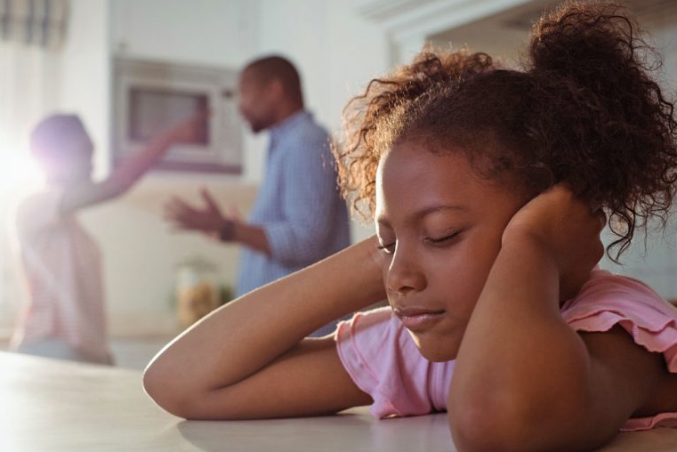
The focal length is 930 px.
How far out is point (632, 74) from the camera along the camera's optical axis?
789mm

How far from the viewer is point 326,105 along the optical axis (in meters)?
3.71

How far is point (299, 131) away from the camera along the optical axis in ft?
7.26

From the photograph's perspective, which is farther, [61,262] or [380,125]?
[61,262]

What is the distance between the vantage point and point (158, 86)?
3.92 m

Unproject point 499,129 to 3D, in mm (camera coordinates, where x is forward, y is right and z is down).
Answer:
(760, 131, -79)

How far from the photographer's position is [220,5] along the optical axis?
13.7 ft

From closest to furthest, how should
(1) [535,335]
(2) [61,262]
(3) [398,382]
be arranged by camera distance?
1. (1) [535,335]
2. (3) [398,382]
3. (2) [61,262]

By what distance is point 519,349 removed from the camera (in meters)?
0.62

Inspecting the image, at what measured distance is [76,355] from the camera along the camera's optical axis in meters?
2.54

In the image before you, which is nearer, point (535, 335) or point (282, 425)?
point (535, 335)

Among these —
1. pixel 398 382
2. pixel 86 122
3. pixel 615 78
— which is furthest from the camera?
pixel 86 122

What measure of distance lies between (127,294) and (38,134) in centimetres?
156

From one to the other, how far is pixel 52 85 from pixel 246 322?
3.49m

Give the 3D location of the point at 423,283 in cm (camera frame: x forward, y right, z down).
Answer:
(72, 7, 4)

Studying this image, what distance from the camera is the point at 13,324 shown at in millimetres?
4003

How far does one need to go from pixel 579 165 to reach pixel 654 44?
59 centimetres

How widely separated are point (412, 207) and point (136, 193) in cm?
338

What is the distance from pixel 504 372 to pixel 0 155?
149 inches

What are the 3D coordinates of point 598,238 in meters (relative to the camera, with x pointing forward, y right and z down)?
(0.76, 0.21, 0.01)

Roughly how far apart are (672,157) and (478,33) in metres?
2.13

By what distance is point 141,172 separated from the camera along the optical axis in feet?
9.07
